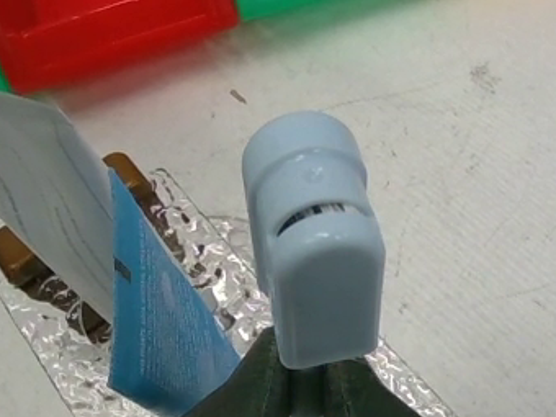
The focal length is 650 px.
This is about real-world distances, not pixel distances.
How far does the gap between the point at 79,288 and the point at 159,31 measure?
178 millimetres

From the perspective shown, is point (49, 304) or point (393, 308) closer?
point (49, 304)

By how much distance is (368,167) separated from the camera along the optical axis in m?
0.32

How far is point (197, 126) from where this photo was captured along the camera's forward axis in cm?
34.7

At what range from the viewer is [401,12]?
36.7 cm

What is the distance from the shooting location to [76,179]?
150mm

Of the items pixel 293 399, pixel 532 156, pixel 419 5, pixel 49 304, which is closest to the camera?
pixel 293 399

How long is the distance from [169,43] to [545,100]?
195 millimetres

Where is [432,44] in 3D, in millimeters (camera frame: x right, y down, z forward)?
(84, -88, 353)

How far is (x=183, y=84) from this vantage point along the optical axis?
0.36m

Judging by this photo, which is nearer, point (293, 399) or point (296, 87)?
point (293, 399)

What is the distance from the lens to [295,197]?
0.07m

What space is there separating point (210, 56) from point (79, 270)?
207 millimetres

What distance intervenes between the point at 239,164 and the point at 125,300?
211mm

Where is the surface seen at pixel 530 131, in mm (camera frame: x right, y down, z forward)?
(126, -38, 318)

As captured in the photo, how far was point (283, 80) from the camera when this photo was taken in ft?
1.16

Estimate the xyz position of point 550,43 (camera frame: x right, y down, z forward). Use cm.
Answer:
(14.5, -8.8, 34.3)

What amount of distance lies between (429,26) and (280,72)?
0.09 metres

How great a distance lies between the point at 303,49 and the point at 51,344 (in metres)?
0.21

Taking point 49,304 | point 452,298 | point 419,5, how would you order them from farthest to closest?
point 419,5
point 452,298
point 49,304

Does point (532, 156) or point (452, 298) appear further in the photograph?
point (532, 156)

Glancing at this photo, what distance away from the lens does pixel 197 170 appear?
33.4 cm

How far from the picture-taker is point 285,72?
1.171 feet
